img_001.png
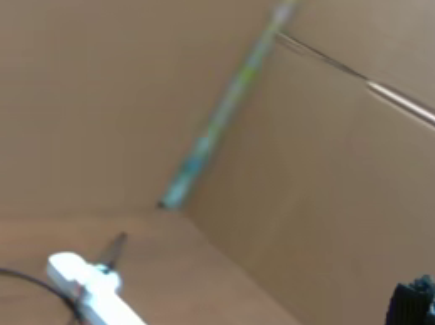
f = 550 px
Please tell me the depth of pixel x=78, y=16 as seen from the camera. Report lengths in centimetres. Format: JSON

{"result_cm": 74.7}

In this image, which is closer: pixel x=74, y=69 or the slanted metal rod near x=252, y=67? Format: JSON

{"result": "pixel x=74, y=69"}

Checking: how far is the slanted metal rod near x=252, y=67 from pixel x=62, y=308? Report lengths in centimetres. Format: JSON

{"result_cm": 65.2}

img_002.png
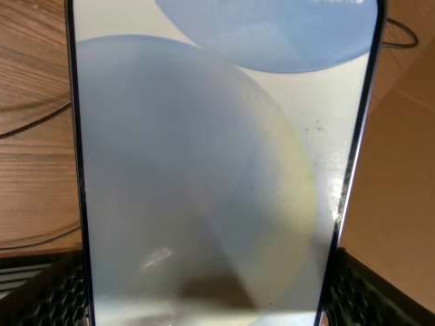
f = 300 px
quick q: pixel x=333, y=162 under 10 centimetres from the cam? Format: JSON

{"result": true}

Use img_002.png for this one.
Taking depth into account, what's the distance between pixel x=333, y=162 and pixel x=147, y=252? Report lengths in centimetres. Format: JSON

{"result_cm": 5.7}

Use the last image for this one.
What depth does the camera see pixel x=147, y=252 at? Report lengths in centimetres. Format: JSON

{"result_cm": 8.4}

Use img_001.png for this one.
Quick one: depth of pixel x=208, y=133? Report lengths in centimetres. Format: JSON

{"result_cm": 119.8}

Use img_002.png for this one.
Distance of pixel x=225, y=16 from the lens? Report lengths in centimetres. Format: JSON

{"result_cm": 6.6}

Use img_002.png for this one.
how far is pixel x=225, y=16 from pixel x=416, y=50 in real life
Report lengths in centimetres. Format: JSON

{"result_cm": 86.1}

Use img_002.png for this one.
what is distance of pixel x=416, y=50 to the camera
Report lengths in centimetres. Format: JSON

{"result_cm": 74.0}

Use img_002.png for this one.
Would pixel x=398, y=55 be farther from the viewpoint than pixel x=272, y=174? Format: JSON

{"result": true}

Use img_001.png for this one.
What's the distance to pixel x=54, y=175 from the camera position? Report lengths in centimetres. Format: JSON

{"result_cm": 90.7}

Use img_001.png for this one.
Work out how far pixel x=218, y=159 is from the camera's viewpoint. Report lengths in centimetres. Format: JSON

{"result_cm": 123.1}

